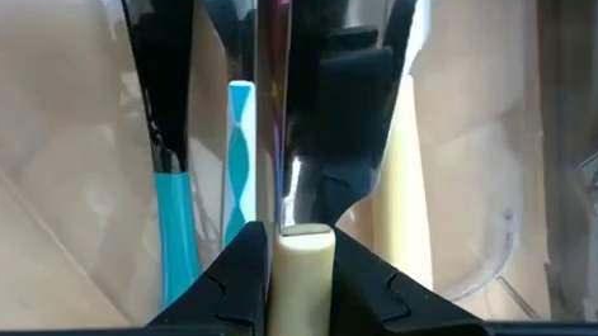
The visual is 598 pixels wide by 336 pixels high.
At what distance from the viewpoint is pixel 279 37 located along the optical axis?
87mm

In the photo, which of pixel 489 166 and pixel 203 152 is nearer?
pixel 203 152

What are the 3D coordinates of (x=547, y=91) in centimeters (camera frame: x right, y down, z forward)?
(7.3, -2.2, 13.0)

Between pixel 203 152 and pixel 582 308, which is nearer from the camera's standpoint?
pixel 203 152

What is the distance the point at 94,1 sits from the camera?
8.7 centimetres

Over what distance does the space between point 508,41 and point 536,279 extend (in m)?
0.108

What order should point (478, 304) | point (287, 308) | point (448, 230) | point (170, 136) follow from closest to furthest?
1. point (287, 308)
2. point (170, 136)
3. point (448, 230)
4. point (478, 304)

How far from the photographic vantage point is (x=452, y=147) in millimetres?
133

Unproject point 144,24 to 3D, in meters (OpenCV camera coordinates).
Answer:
(-0.034, -0.031, 0.087)

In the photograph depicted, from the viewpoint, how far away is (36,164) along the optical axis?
0.332 feet

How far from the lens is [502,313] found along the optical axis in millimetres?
186

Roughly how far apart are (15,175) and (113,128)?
30 millimetres

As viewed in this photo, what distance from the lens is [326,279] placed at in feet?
0.261

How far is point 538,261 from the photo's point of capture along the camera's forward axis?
174mm

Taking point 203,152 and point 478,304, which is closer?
point 203,152

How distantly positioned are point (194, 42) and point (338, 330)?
6.8cm

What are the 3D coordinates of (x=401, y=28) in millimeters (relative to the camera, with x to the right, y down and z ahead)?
(22, -30, 92)

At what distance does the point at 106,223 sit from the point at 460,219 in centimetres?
11.7

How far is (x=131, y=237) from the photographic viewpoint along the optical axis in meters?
0.120

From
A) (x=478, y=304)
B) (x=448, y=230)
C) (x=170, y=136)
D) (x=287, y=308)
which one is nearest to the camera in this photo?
(x=287, y=308)

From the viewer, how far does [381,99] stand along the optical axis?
0.095 meters

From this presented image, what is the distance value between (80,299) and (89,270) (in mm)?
13

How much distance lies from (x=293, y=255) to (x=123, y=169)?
0.191 feet
